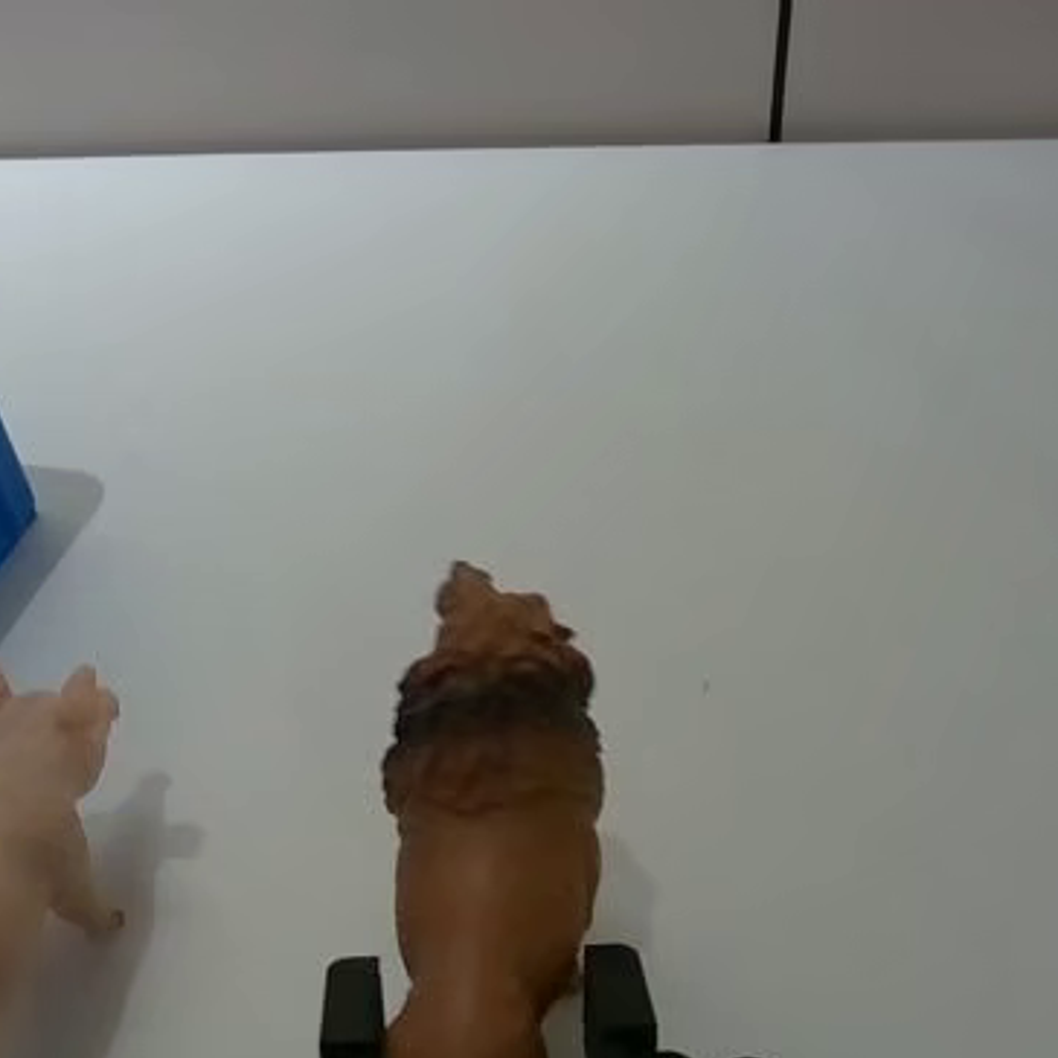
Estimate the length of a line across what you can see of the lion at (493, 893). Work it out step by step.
Physical size ≈ 2.9 cm
Edge pixels: (396, 893), (594, 893)
Size in the image = 594 - 396 = 198 px
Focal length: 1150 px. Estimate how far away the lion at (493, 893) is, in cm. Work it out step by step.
Depth = focal length · physical size / size in the image = 1150 · 2.9 / 198 = 16.8 cm
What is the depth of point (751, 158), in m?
0.429
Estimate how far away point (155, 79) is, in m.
0.481
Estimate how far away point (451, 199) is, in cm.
43.3
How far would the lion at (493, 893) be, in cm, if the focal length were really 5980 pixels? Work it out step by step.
Depth = focal length · physical size / size in the image = 5980 · 2.9 / 198 = 87.6 cm
